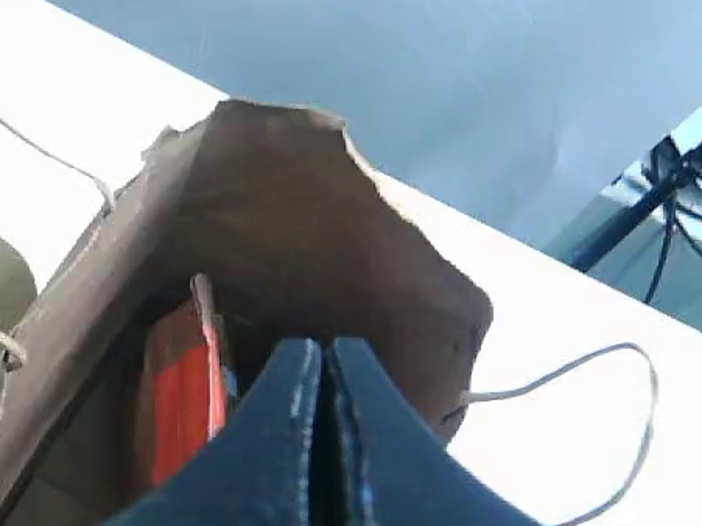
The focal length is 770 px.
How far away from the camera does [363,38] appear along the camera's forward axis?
0.998 meters

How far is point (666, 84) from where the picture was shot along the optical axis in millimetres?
855

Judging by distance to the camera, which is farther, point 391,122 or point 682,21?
point 391,122

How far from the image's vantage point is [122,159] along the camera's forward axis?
0.622m

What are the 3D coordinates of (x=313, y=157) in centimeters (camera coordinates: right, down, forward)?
(-1.7, -4.8, 35.0)

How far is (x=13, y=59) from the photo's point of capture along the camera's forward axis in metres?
0.633

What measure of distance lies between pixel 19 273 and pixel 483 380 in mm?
379

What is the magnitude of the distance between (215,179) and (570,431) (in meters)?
0.402

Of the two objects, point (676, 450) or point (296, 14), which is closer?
point (676, 450)

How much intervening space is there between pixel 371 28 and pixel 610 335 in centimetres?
50.8

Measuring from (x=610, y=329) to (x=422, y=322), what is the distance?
0.390 m

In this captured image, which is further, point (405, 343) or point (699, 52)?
point (699, 52)

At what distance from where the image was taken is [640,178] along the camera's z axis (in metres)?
0.991

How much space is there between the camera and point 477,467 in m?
0.596

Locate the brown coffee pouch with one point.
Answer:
(176, 382)

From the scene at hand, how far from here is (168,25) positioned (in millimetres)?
1054

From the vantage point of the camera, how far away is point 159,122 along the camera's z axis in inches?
25.62

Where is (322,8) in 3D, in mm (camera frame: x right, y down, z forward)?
(-36, -329, 975)
